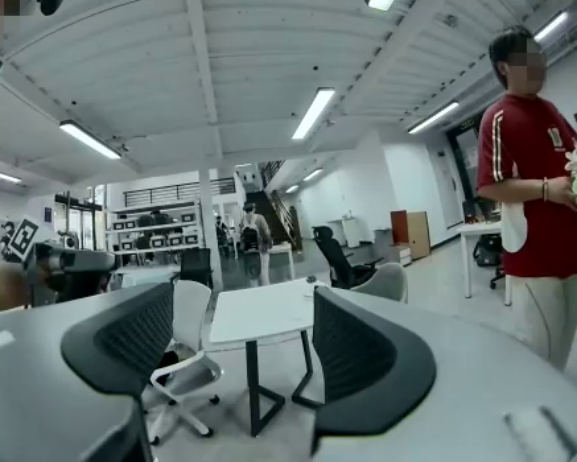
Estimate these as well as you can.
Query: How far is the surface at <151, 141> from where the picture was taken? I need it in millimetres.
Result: 2640 millimetres
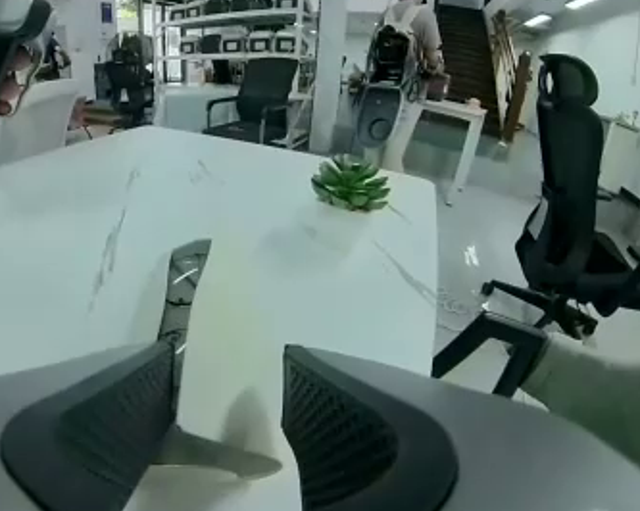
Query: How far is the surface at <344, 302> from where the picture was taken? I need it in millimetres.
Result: 236 millimetres
